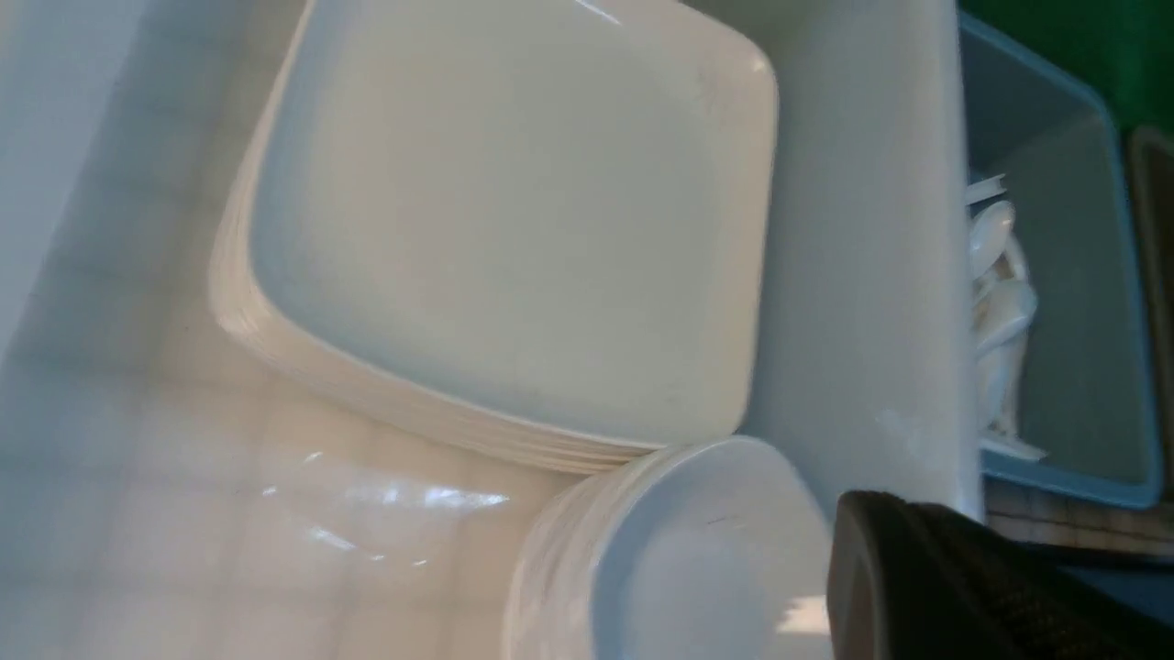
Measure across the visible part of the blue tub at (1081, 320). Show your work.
Real size ≈ 28.9 cm
Opposite edges: (1052, 65), (1075, 497)
Apparent size = √((1075 - 1052)² + (497 - 65)²) = 433 px
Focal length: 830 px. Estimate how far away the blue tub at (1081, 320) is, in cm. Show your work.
Depth = focal length · real size / apparent size = 830 · 28.9 / 433 = 55.4 cm
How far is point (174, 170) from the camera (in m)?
0.371
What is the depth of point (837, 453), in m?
0.379
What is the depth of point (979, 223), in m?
0.595
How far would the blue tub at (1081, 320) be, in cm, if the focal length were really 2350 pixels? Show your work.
Depth = focal length · real size / apparent size = 2350 · 28.9 / 433 = 156.8 cm
